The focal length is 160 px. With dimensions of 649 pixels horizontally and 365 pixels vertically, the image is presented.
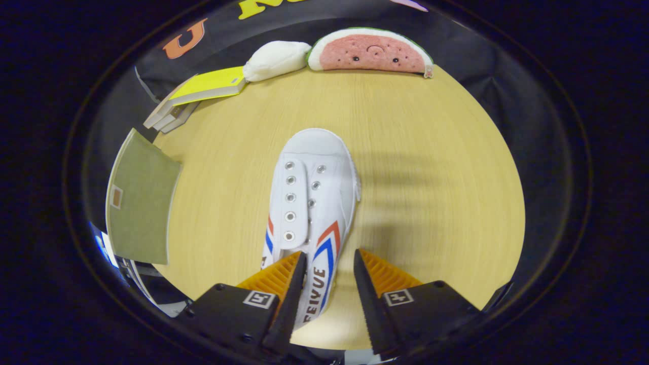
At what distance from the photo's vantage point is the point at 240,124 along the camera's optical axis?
0.273 meters

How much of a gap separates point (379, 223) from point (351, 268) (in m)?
0.064

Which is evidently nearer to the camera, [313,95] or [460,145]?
[460,145]

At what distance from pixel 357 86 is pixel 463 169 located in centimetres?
27.2

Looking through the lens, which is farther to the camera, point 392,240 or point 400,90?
point 400,90

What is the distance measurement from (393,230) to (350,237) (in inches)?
1.93

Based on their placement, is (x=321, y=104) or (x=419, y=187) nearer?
(x=419, y=187)

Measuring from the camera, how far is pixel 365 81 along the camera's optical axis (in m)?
0.283

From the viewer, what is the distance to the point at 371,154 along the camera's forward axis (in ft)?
0.679

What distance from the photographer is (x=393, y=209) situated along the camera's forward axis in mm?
175

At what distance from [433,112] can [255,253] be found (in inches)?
15.36

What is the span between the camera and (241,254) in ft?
0.569

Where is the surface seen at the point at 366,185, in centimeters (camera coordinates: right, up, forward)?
(4.4, 0.2, 19.1)

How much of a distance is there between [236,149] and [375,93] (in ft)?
0.945

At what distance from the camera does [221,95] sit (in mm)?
317

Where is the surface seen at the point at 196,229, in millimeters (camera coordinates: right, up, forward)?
(-222, -83, 194)

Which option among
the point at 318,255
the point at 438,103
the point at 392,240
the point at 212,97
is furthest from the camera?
the point at 212,97

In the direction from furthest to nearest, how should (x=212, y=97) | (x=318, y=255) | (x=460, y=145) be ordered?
1. (x=212, y=97)
2. (x=460, y=145)
3. (x=318, y=255)

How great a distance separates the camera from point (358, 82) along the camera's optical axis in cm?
28.3

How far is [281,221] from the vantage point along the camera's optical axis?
14.0 cm

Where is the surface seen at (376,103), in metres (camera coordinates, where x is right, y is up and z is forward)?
(0.084, 0.170, 0.248)

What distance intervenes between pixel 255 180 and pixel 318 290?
0.583ft

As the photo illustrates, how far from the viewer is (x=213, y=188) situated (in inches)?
8.66
